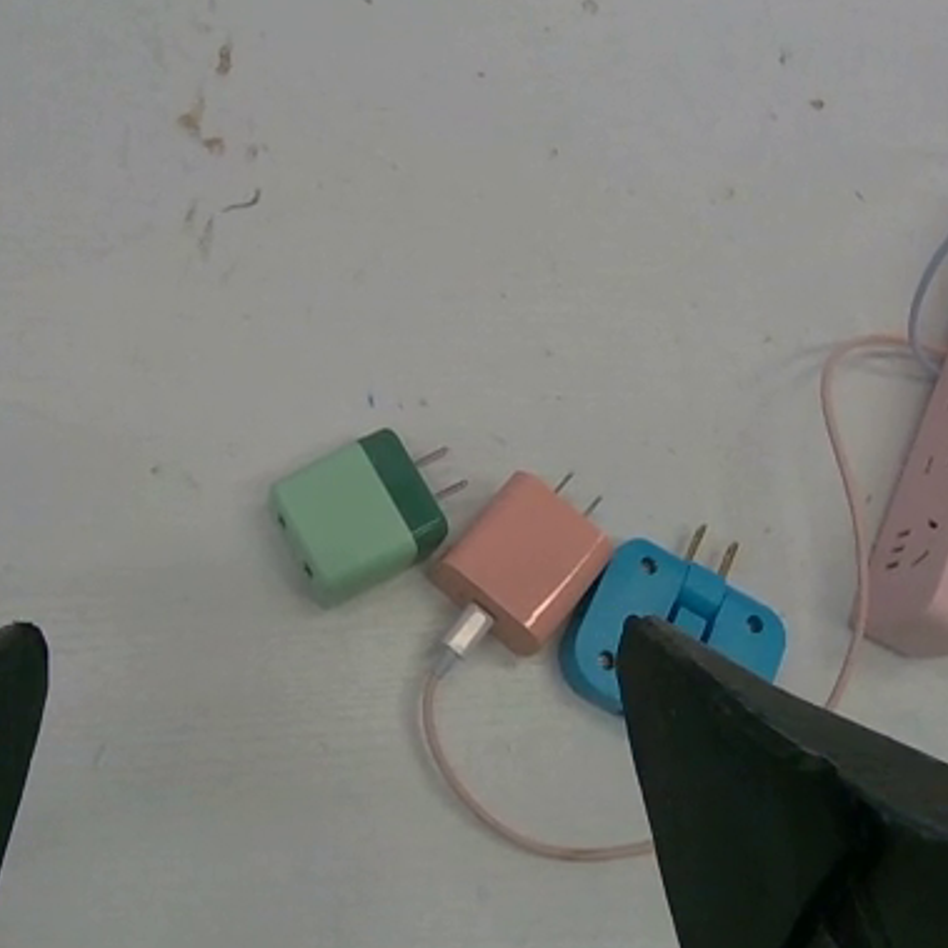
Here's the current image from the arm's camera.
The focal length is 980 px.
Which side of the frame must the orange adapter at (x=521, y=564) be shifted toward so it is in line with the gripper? left
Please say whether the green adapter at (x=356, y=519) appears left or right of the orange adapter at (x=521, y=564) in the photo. left
